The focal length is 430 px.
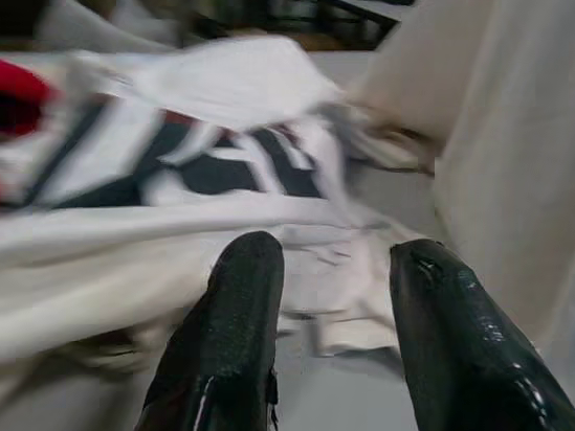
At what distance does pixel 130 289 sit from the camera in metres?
0.159

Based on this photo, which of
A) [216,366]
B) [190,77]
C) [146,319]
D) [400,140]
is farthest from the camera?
[400,140]

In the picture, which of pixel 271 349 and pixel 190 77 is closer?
pixel 271 349

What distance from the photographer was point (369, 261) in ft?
0.882

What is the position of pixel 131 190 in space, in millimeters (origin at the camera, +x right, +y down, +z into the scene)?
(-65, -10, 182)

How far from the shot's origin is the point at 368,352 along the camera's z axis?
0.730ft

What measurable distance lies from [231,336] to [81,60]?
0.253 m

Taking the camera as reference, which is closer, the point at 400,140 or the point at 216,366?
the point at 216,366

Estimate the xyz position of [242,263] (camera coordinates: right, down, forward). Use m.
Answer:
(-0.008, 0.009, 0.081)

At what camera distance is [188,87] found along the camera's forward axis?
11.52 inches

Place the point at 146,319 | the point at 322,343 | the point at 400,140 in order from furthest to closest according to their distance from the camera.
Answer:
the point at 400,140 > the point at 322,343 > the point at 146,319

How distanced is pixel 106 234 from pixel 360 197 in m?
0.249

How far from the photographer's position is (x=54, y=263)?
152 millimetres

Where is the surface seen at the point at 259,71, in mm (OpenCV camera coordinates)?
(-23, -116, 349)

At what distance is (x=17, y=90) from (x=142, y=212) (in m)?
0.142

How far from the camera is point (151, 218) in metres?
0.168

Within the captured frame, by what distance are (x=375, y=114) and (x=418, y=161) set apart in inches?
3.49

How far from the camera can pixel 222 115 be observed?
27.2cm

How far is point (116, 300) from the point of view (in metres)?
0.156

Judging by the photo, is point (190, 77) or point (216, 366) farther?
point (190, 77)

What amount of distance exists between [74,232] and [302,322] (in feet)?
0.426

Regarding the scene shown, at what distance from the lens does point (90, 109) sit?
0.229 metres

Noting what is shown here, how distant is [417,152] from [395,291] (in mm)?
372
